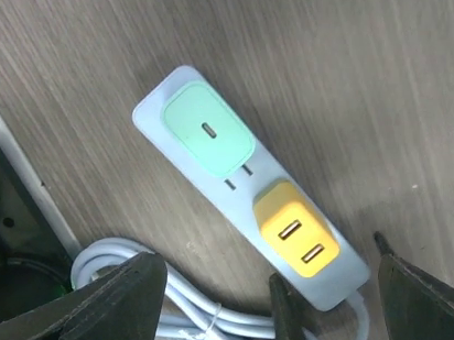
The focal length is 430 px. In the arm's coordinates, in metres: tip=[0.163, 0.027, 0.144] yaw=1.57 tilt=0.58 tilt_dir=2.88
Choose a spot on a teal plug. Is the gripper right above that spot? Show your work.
Teal plug: pixel (196, 114)
Spot straight below the gripper: (241, 190)
Error right in the picture ≈ -0.023 m
Error up in the picture ≈ 0.046 m
Picture right, in the arm's axes = (cos(yaw), sin(yaw)) = (cos(1.57), sin(1.57)) = (0.001, 1.000)
Picture up, in the arm's axes = (-sin(yaw), cos(yaw)) = (-1.000, 0.001)
Move = error right × picture right + error up × picture up = -0.023 × (0.001, 1.000) + 0.046 × (-1.000, 0.001) = (-0.046, -0.023) m
Goal = tip + move = (0.163, 0.027) + (-0.046, -0.023) = (0.117, 0.004) m
Length of the move = √((-0.046)² + (-0.023)²) = 0.051 m
Lined up (within 0.02 m)? 0.051 ≥ 0.02, so no
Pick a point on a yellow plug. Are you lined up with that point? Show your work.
Yellow plug: pixel (292, 227)
Spot straight below the gripper: (241, 190)
Error right in the picture ≈ 0.020 m
Error up in the picture ≈ -0.008 m
Picture right, in the arm's axes = (cos(yaw), sin(yaw)) = (cos(1.57), sin(1.57)) = (0.001, 1.000)
Picture up, in the arm's axes = (-sin(yaw), cos(yaw)) = (-1.000, 0.001)
Move = error right × picture right + error up × picture up = 0.020 × (0.001, 1.000) + (-0.008) × (-1.000, 0.001) = (0.008, 0.020) m
Goal = tip + move = (0.163, 0.027) + (0.008, 0.020) = (0.171, 0.047) m
Length of the move = √(0.008² + 0.020²) = 0.022 m
Lined up (within 0.02 m)? 0.022 ≥ 0.02, so no
